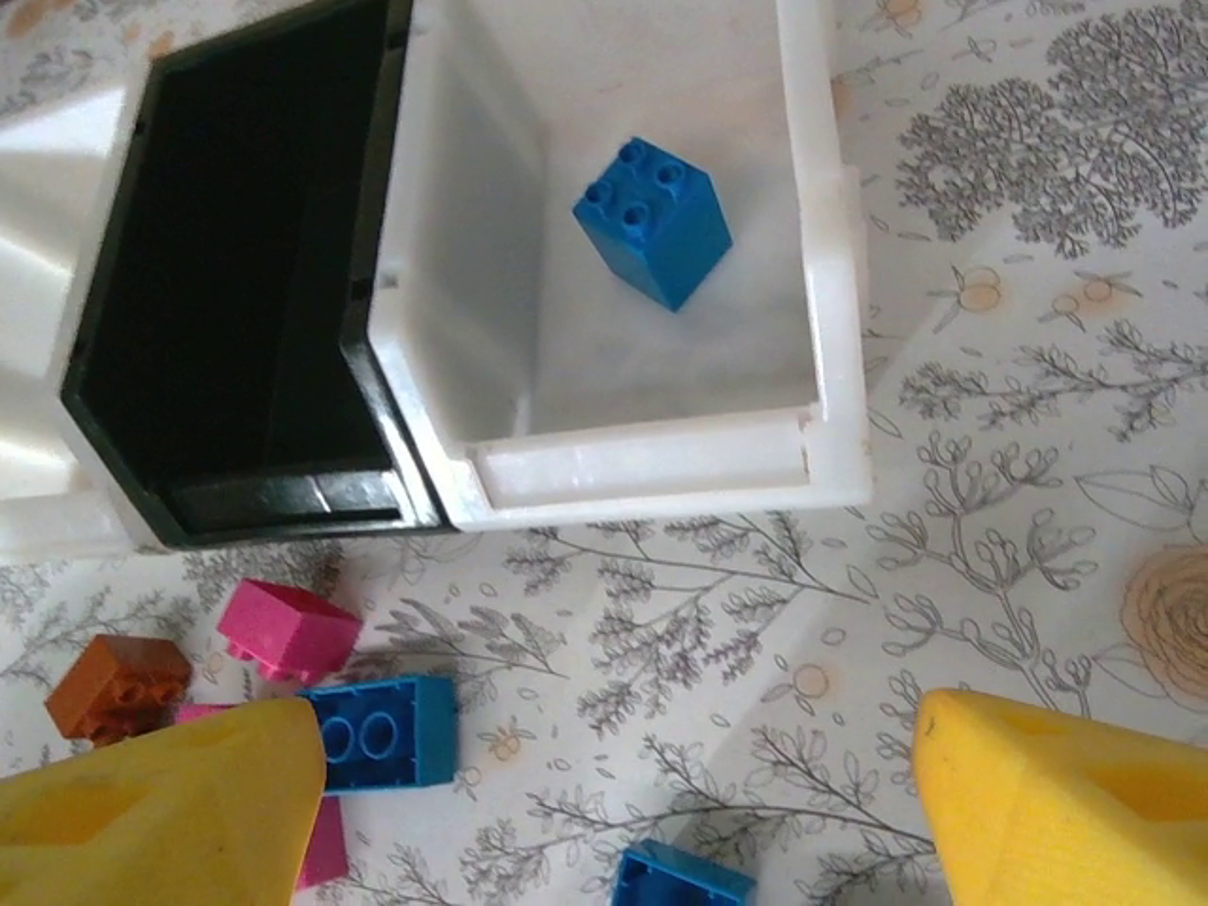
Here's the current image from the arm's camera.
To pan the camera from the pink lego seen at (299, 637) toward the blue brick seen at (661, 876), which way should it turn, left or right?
Right

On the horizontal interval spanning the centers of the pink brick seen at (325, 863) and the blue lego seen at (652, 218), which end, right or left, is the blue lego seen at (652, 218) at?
Right

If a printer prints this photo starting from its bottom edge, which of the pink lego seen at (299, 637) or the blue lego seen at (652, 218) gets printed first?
The pink lego

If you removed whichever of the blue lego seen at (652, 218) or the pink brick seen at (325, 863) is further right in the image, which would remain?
The pink brick

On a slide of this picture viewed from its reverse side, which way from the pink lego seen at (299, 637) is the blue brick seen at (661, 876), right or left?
Left

